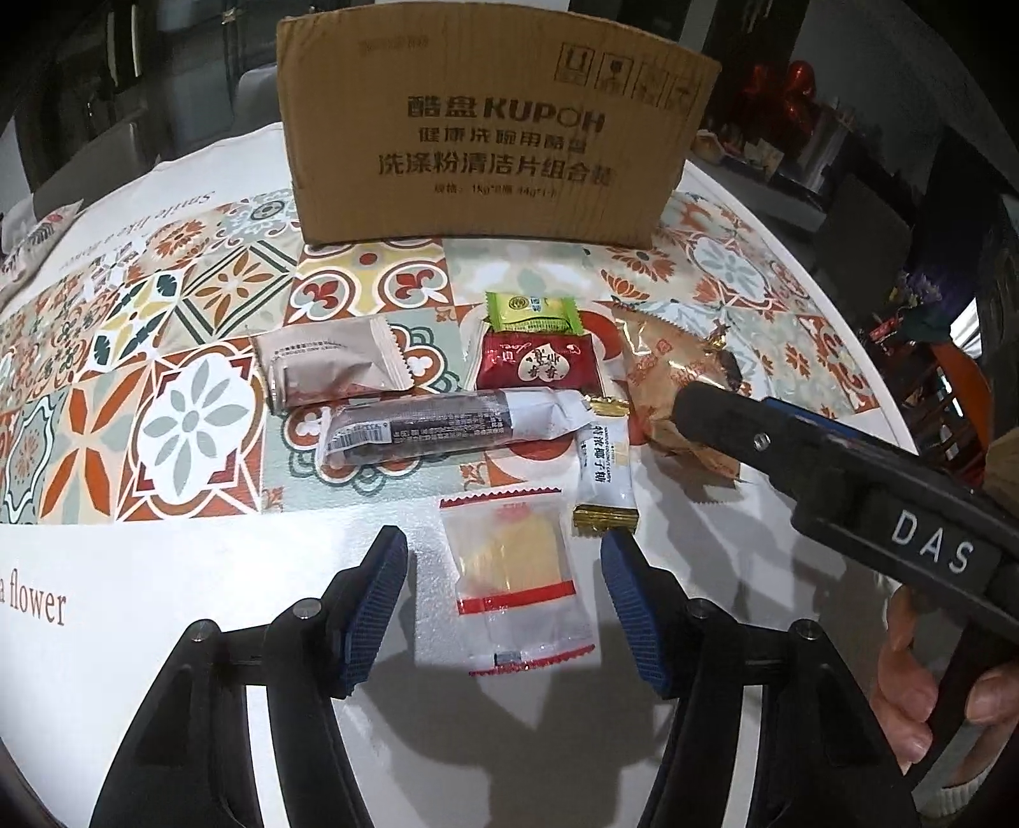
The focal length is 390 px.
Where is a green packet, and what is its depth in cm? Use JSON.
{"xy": [532, 313], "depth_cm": 17.8}
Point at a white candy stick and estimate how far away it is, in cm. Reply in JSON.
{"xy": [602, 478], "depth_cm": 14.4}
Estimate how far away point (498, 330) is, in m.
0.172
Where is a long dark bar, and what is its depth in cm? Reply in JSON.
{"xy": [440, 427], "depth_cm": 13.9}
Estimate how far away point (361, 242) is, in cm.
21.3
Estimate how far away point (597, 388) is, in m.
0.167
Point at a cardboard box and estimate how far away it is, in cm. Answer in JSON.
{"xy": [491, 134], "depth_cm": 16.1}
